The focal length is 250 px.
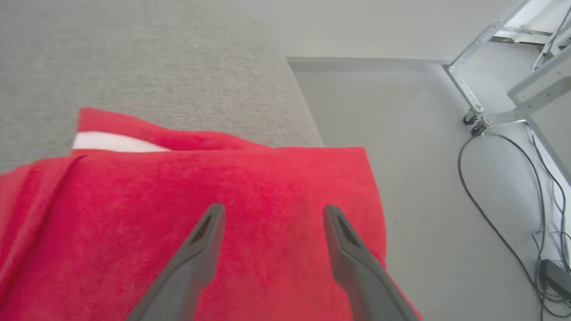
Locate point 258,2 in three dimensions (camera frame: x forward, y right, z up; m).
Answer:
(0.547, -0.060, 0.344)

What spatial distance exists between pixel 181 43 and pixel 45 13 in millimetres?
120

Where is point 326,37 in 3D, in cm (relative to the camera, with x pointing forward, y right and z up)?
(67.5, 10.9, 32.5)

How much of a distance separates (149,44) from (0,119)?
0.419 feet

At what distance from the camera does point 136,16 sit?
0.793 ft

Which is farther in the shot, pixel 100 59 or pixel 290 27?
pixel 290 27

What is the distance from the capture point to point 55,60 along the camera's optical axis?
0.589ft

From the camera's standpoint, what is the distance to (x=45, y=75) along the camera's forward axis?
0.170 metres

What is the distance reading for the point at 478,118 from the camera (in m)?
0.778

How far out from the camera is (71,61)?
0.605ft

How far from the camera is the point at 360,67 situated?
78.4cm

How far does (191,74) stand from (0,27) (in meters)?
0.159

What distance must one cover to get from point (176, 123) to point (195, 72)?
0.059 metres

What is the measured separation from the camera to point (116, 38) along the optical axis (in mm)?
214

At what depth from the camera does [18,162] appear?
0.442 ft
